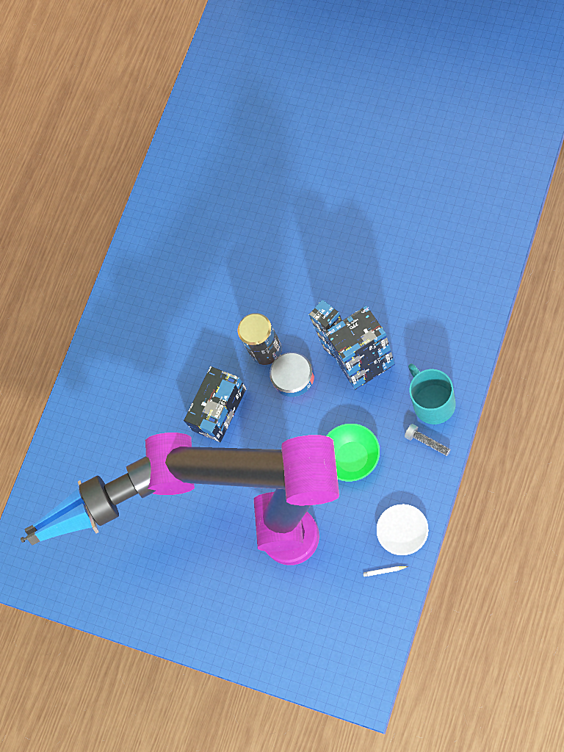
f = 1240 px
| the bowl at (354, 451) distance from viewpoint | 2.39 m |
| the point at (393, 20) range from camera | 2.70 m |
| sensor-to-can at (291, 374) distance | 2.43 m |
| measured distance the box at (360, 347) to the bowl at (354, 451) | 0.23 m |
